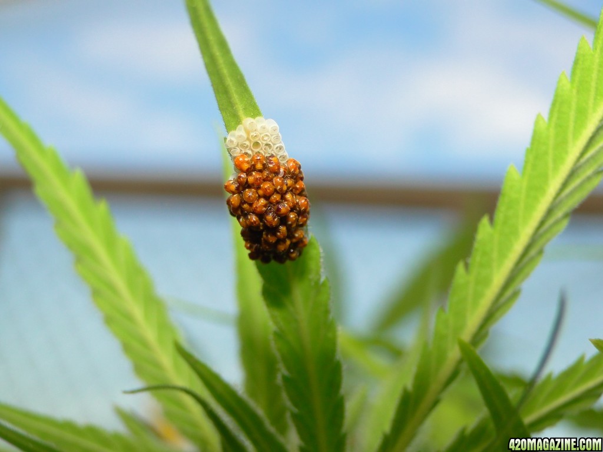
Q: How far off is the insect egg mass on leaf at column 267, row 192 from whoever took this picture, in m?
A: Somewhere near 0.071 meters.
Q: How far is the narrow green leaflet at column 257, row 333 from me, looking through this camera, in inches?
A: 3.5 inches from the camera.
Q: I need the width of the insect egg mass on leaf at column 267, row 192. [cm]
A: Around 0.7 centimeters, I'd say.
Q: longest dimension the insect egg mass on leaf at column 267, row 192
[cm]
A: About 1.3 centimeters.
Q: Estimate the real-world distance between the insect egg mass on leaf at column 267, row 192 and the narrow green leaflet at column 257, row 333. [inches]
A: Just about 0.9 inches.
